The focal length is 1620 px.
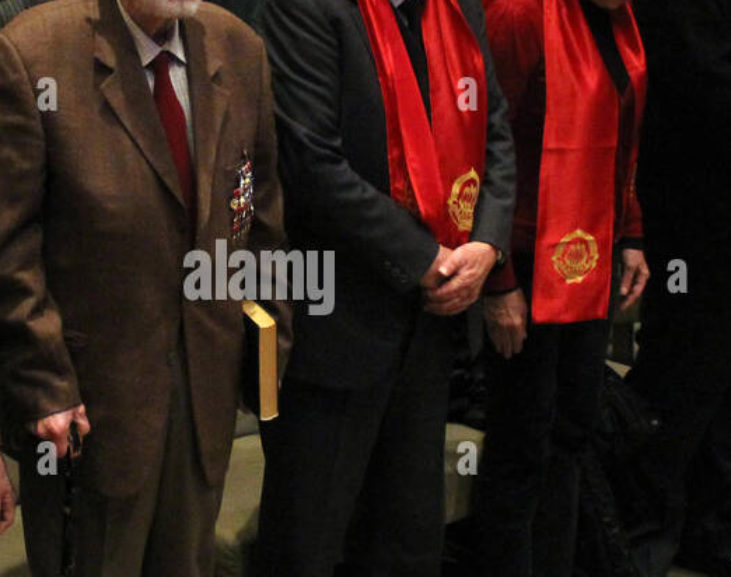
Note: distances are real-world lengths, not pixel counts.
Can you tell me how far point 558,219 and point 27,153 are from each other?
133cm

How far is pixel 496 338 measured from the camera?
357 cm

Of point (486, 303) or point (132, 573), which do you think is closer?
point (132, 573)

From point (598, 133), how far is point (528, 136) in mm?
153

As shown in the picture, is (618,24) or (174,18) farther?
(618,24)

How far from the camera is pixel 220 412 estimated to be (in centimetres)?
293

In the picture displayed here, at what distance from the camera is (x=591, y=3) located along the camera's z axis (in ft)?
11.9

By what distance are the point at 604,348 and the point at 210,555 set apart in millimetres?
1193

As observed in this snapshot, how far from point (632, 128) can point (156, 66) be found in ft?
4.26

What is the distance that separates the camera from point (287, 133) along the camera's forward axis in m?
3.20

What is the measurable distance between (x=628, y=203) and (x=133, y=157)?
1.42m

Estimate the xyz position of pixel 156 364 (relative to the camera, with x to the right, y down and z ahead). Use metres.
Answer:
(-0.37, 0.13, 2.81)

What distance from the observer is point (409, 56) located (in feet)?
10.9

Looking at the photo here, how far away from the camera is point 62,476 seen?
274 cm

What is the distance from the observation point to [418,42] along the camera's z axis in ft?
11.0

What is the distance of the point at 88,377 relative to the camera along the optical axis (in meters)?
2.79

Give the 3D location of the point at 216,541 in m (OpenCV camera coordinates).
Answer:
(-0.33, 0.56, 3.56)

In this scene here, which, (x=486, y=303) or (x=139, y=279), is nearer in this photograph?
(x=139, y=279)

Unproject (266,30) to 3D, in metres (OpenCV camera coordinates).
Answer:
(-0.20, -0.52, 3.25)

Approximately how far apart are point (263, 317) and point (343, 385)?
0.30 meters

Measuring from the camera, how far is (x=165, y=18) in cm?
280
